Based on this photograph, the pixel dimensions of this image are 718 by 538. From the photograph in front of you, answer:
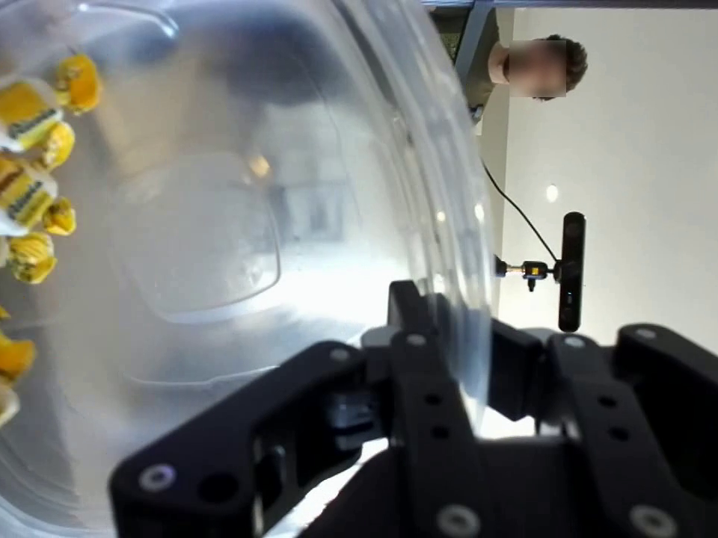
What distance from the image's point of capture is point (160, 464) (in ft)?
0.28

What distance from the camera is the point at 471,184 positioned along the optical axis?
5.77 inches

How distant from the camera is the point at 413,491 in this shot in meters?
0.07

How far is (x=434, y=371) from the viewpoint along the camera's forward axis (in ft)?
0.37

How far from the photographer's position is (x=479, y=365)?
0.12m

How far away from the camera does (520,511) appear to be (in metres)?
0.08

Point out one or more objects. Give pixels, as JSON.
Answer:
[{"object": "clear bowl", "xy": [203, 224]}, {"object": "candy", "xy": [4, 186]}]

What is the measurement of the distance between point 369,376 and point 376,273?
0.08 m

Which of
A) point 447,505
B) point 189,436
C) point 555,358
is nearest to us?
point 447,505

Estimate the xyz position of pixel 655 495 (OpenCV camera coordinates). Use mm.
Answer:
(39, 30, 75)

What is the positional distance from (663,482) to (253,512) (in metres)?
0.06

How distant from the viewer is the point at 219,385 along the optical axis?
0.21m

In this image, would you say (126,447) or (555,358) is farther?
(126,447)

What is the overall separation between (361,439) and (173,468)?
51 mm

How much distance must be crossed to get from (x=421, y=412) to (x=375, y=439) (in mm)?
37

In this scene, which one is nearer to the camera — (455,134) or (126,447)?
(455,134)

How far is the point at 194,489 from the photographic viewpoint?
0.08 meters

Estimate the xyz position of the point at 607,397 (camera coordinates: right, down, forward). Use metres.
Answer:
(0.043, 0.023, 0.099)
